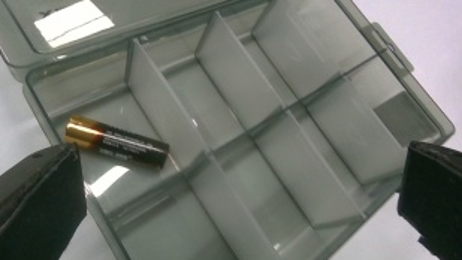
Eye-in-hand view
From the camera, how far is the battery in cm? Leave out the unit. 15.5
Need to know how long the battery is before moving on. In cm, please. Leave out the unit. 4.8
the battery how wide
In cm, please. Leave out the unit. 1.4
